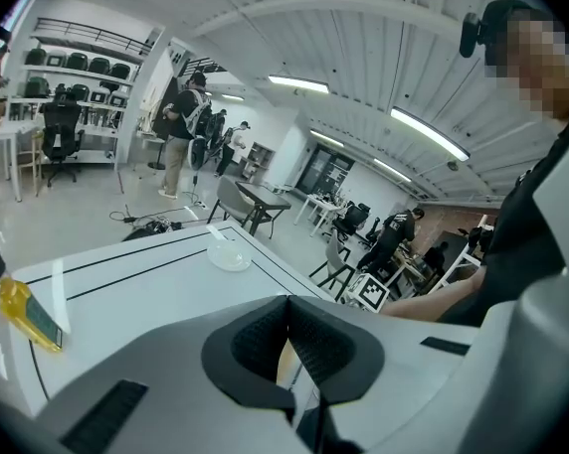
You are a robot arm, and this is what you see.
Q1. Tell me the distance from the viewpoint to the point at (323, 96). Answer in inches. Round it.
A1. ~109 in

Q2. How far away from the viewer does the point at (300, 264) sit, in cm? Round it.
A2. ~236 cm

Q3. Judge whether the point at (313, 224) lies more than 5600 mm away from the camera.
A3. no

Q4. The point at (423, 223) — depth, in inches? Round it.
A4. ~147 in

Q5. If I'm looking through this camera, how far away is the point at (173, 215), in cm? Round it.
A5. ~176 cm

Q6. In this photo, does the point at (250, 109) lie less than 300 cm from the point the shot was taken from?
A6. no

